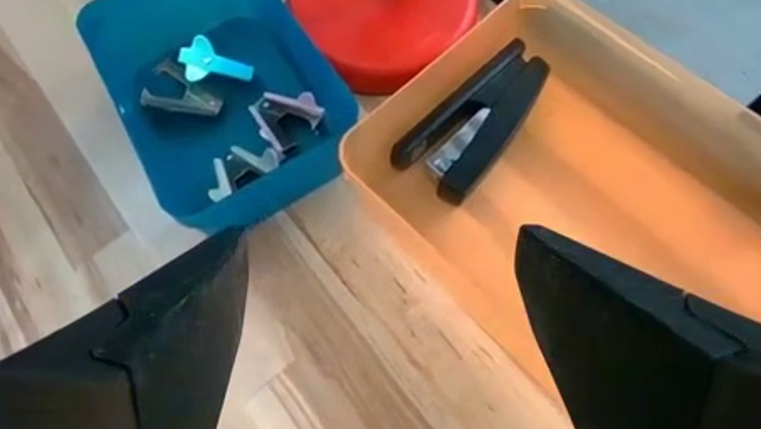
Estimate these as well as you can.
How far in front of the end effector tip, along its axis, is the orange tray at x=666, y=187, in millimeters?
223 mm
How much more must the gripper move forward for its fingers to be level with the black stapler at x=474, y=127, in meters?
0.238 m
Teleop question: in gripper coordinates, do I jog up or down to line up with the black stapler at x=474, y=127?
Down
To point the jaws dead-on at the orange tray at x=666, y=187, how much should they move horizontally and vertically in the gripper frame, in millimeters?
Right by 198 mm, down by 86 mm
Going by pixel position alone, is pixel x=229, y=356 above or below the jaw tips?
Below
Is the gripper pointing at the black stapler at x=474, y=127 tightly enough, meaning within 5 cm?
No
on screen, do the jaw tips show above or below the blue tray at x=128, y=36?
Below
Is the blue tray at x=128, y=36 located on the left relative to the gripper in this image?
Yes
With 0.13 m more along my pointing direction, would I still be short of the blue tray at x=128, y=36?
Yes
